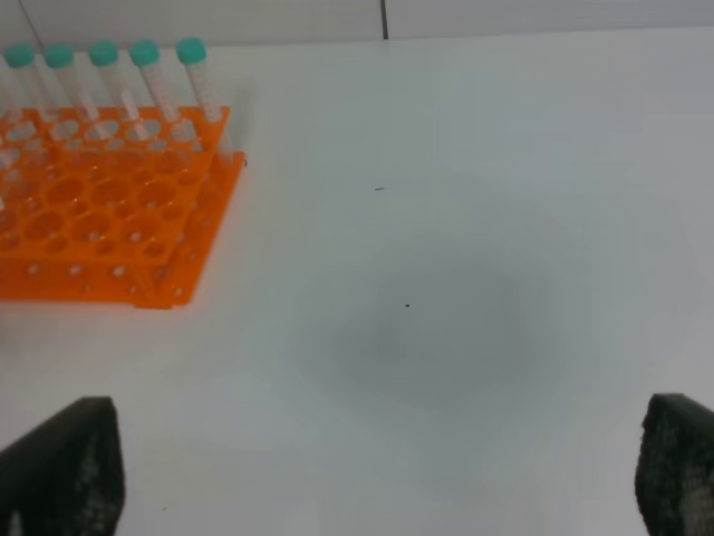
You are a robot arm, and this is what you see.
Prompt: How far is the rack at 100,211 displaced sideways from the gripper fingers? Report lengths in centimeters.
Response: Left: 18.5 centimeters.

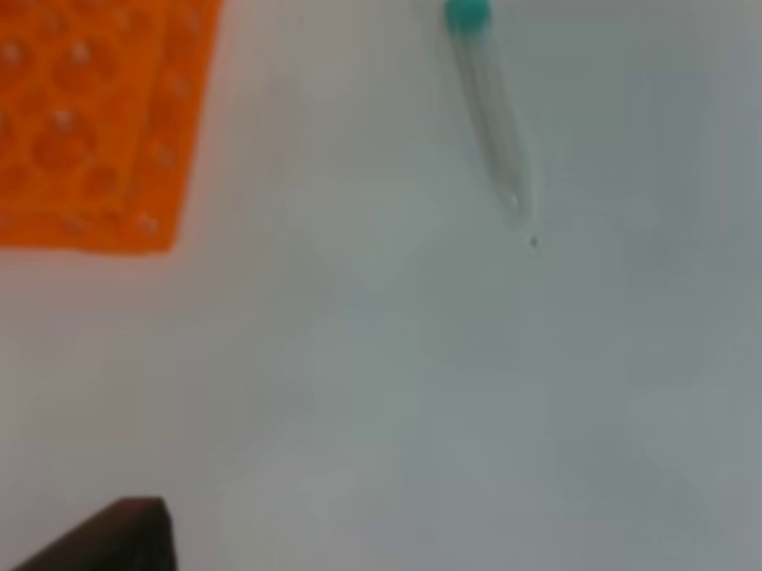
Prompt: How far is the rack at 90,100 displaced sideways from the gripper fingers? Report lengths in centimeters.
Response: Left: 18.0 centimeters.

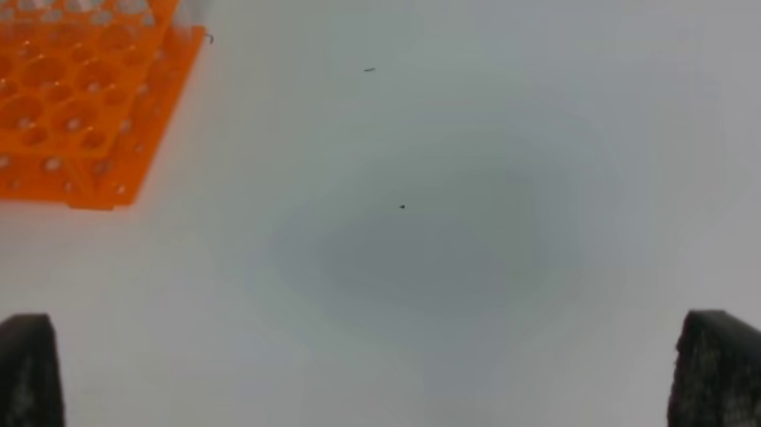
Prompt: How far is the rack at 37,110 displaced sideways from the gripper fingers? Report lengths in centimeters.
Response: Left: 18.4 centimeters.

